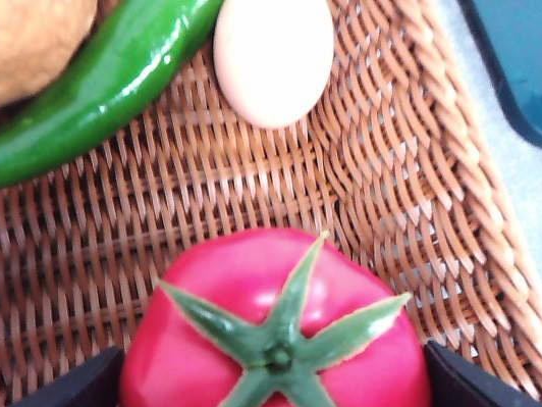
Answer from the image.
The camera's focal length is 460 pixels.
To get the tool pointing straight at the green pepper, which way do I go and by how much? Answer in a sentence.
The alignment correction needed for the green pepper in the gripper's own frame is 6.5 cm to the left and 6.3 cm up.
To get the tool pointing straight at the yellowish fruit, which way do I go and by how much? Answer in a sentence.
The alignment correction needed for the yellowish fruit in the gripper's own frame is 7.5 cm to the left and 7.8 cm up.
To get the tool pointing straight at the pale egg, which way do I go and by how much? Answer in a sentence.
The alignment correction needed for the pale egg in the gripper's own frame is 0.2 cm to the left and 7.6 cm up.
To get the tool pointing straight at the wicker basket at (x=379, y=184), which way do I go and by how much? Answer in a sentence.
The alignment correction needed for the wicker basket in the gripper's own frame is 3.7 cm to the right and 3.3 cm up.
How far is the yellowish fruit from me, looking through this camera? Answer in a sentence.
The yellowish fruit appears at a camera distance of 12.9 cm.
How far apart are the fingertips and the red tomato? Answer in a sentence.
The Euclidean distance from the gripper fingertips to the red tomato is 2.9 cm.
